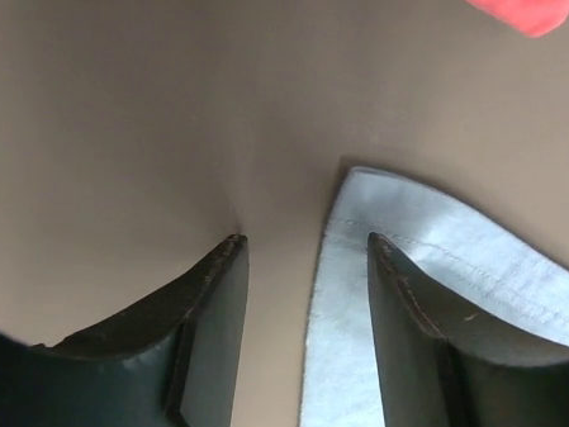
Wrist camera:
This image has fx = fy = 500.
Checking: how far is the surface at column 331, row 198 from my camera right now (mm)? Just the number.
152
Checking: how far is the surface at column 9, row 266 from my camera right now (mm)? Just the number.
142
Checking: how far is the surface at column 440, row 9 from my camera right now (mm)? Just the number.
130
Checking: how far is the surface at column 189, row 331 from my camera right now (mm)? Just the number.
84
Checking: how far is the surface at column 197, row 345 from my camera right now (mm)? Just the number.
88
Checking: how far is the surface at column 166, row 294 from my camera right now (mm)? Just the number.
100
